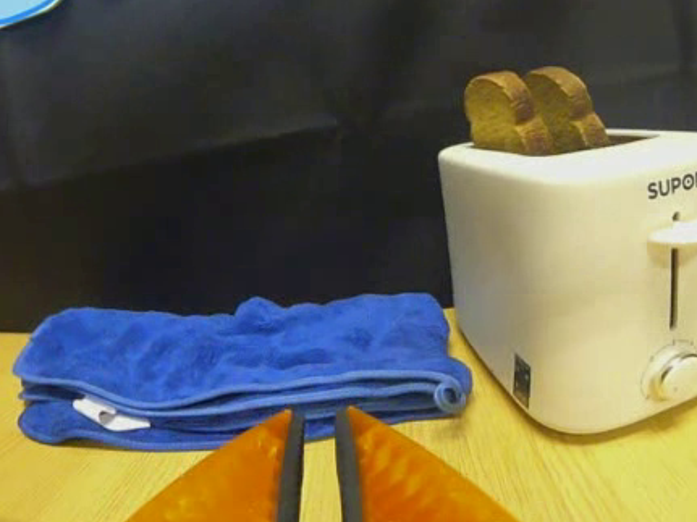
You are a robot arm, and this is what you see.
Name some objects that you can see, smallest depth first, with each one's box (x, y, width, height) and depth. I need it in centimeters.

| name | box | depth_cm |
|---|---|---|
| toast slice | [524, 66, 86, 88] | 27.8 |
| blue towel | [15, 293, 457, 156] | 29.7 |
| toast slice | [463, 71, 90, 84] | 29.8 |

